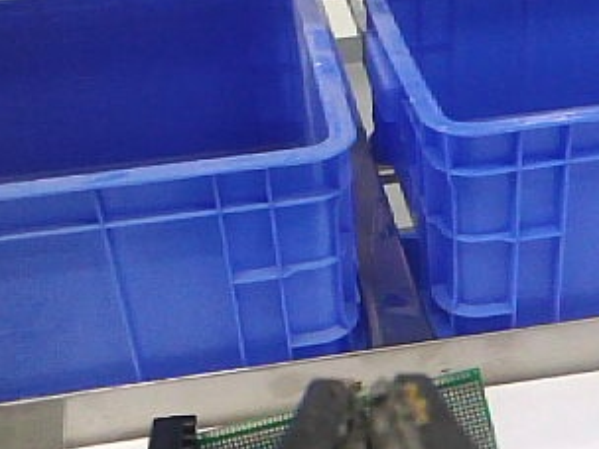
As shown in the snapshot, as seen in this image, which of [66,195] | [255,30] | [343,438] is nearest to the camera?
[343,438]

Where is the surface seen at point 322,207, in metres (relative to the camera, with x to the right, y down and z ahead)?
(0.013, -0.009, 0.545)

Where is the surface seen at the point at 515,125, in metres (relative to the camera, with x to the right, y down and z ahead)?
(0.118, -0.055, 0.522)

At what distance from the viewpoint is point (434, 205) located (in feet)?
1.92

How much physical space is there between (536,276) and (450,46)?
29.3 cm

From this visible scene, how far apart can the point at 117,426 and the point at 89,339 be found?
0.06m

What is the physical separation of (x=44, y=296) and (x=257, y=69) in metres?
0.32

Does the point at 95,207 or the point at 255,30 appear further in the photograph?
the point at 255,30

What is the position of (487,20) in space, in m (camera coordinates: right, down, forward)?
(0.159, -0.172, 0.808)

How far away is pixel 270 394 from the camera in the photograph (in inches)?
23.73

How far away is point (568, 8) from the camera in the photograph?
2.654 feet

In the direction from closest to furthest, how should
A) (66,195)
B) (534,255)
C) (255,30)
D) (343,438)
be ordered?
(343,438)
(66,195)
(534,255)
(255,30)

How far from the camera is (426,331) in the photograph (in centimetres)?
60.3

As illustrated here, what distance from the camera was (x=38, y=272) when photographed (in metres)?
0.55

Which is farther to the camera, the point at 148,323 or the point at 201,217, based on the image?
the point at 148,323

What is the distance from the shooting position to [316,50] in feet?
2.09

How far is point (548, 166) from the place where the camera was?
1.775ft

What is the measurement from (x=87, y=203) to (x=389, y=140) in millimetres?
302

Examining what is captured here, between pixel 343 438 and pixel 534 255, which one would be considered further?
pixel 534 255

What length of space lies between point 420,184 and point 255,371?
155 mm

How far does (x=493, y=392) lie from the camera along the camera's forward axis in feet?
1.97

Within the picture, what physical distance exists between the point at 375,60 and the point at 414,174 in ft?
0.34

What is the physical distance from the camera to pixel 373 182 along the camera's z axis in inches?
30.42
